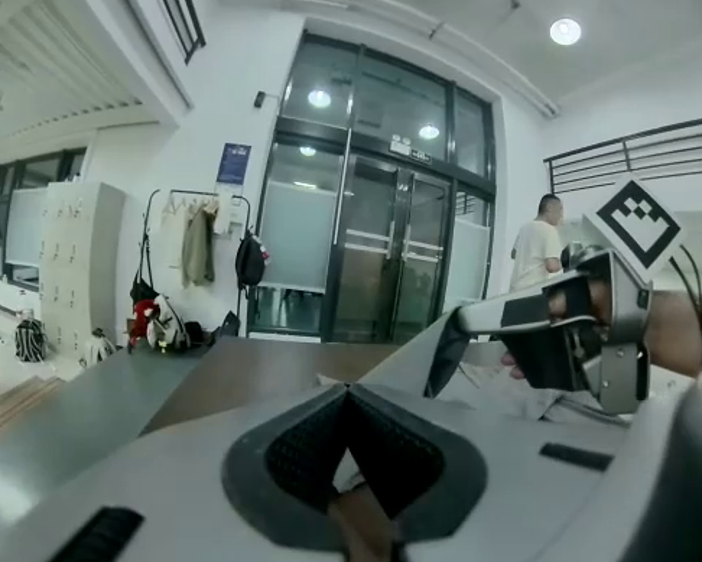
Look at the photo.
The range from the camera to the spot at [377, 305] is 2.8 metres.
Of the spot at [288, 145] and the spot at [444, 169], the one nearer the lens is the spot at [288, 145].
As far as I can tell, the spot at [436, 214] is 2.9 metres from the camera.
